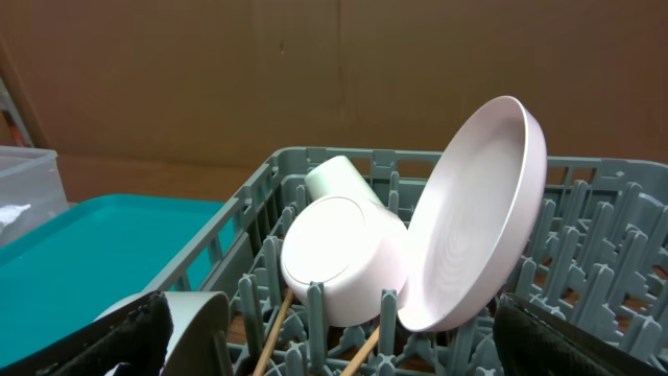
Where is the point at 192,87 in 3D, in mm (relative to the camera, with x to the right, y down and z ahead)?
(-267, -191, 651)

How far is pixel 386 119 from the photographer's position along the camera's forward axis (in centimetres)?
57.3

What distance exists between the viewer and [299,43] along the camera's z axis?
0.555 metres

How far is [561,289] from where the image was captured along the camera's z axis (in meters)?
0.323

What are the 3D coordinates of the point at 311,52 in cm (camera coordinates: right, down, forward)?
(-3.2, -22.0, 55.7)

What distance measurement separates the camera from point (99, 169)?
0.712 meters

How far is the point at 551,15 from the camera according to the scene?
45.2 cm

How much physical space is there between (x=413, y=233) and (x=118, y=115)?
0.713 meters

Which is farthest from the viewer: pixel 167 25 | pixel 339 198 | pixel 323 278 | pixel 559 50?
pixel 167 25

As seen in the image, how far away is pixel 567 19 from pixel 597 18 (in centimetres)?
3.5

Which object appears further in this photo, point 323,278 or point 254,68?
point 254,68

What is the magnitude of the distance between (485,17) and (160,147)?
671 millimetres

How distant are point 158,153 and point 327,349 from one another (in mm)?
655

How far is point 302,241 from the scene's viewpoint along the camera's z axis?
0.942 ft

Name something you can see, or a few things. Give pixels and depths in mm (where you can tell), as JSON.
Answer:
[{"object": "cup", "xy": [339, 178], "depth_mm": 361}, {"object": "pink plate", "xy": [479, 230], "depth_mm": 253}, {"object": "chopsticks", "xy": [273, 334], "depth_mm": 285}, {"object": "grey dish rack", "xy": [585, 261]}, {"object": "bowl", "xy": [339, 261], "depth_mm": 254}]

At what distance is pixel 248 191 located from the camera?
1.229 feet

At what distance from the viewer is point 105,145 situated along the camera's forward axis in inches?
31.27
